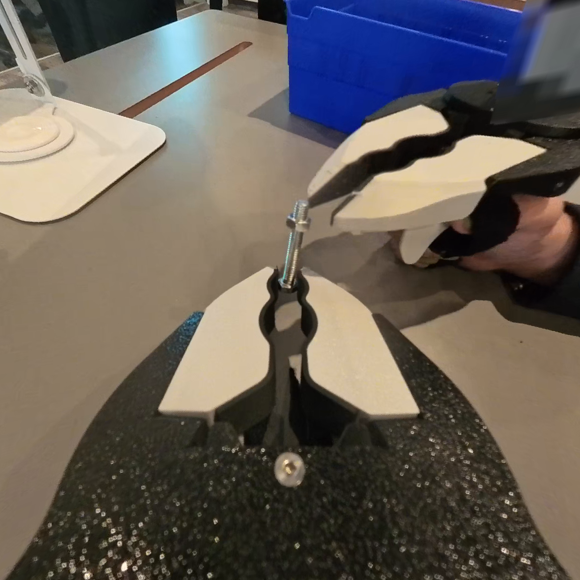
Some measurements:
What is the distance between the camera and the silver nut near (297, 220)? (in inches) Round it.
Estimated at 4 in.
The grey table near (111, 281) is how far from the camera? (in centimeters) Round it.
Looks like 18 cm.
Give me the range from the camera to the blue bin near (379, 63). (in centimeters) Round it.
About 26 cm from the camera.
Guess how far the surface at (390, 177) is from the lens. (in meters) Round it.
Its depth is about 0.10 m.
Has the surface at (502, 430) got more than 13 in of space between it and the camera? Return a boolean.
False
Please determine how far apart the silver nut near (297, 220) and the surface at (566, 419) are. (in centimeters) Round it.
roughly 20 cm
